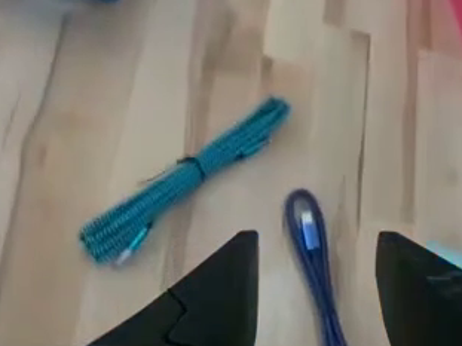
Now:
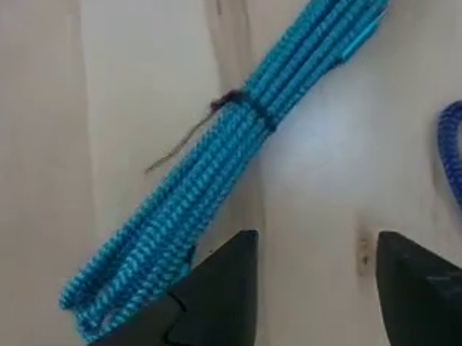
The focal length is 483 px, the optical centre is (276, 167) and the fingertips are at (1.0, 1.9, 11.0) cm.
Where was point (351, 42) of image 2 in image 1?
[249, 147]
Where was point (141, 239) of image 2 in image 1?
[129, 210]
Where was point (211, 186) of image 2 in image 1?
[168, 194]
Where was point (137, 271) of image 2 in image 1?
[123, 223]
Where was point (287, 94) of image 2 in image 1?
[214, 163]
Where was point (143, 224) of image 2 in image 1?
[132, 204]
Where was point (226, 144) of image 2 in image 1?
[180, 179]
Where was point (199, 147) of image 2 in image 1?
[167, 177]
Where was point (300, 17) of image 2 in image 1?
[227, 130]
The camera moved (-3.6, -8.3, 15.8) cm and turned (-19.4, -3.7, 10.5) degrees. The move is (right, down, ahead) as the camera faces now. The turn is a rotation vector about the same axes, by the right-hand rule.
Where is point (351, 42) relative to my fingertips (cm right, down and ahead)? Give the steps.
Same point in image 1: (249, 147)
Lens distortion: small
Without the rotation = (249, 147) rotated by (19.4, 3.7, -10.5) degrees = (260, -22)
Parallax in x = 260 - 351 = -91 px
Pixels from centre = 260 - 276 = -16 px
Depth = (focal length × move right - pixels from centre × move ahead) / parallax = (483 × (-3.6) - (-16) × 15.8) / (-91) = (-1738.8 - (-252.8)) / (-91) = -1486 / (-91) = 16.3 cm
Right of the camera = (x - centre x) × depth / focal length = (351 - 276) × 16.3 / 483 = 2.5 cm
Down from the camera = (y - centre y) × depth / focal length = (42 - 167) × 16.3 / 483 = -4.2 cm
From the fingertips = (right, down, depth) - fingertips = (2.5, -4.2, 16.3) - (1.0, 1.9, 11.0) = (1.5, -6.1, 5.3) cm
Between the fingers? no
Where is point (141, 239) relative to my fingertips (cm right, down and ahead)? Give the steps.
Same point in image 1: (129, 210)
Lens distortion: small
Without the rotation = (129, 210) rotated by (19.4, 3.7, -10.5) degrees = (155, 69)
Parallax in y = 69 - 239 = -170 px
Pixels from centre = 69 - 167 = -98 px
Depth = (focal length × move down - pixels from centre × move ahead) / parallax = (483 × (-8.3) - (-98) × 15.8) / (-170) = (-4008.9 - (-1548.4)) / (-170) = -2460.5 / (-170) = 14.5 cm
Right of the camera = (x - centre x) × depth / focal length = (141 - 276) × 14.5 / 483 = -4.1 cm
Down from the camera = (y - centre y) × depth / focal length = (239 - 167) × 14.5 / 483 = 2.2 cm
From the fingertips = (right, down, depth) - fingertips = (-4.1, 2.2, 14.5) - (1.0, 1.9, 11.0) = (-5.1, 0.3, 3.5) cm
Between the fingers? no
